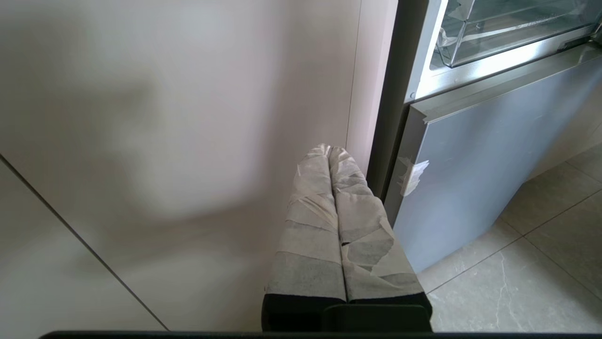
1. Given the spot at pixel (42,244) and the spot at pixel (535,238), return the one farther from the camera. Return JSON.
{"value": "spot at pixel (535,238)"}
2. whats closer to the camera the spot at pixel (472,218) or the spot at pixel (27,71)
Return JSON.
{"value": "spot at pixel (27,71)"}
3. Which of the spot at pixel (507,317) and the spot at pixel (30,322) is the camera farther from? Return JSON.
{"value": "spot at pixel (507,317)"}
